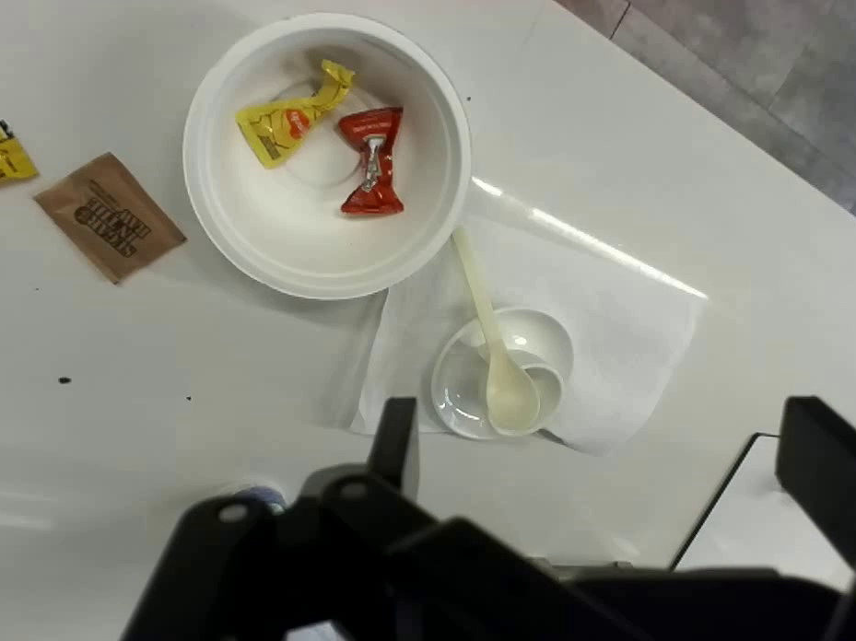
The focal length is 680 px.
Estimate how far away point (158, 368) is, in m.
0.439
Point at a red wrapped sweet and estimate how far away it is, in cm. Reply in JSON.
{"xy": [374, 166], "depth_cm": 41.1}
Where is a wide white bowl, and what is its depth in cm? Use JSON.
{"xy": [278, 245], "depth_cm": 39.3}
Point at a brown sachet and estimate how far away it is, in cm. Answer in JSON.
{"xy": [110, 217], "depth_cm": 38.4}
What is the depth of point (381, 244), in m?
0.421
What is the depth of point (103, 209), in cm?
38.1
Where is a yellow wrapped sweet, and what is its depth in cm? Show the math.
Position in the image: (283, 123)
Edges: (249, 144), (353, 81)
Size in pixels = sqrt((353 - 249)^2 + (144 - 81)^2) = 122 px
Real size ≈ 6.8 cm
Depth = focal length * real size / size in pixels = 680 * 6.8 / 122 = 37.9 cm
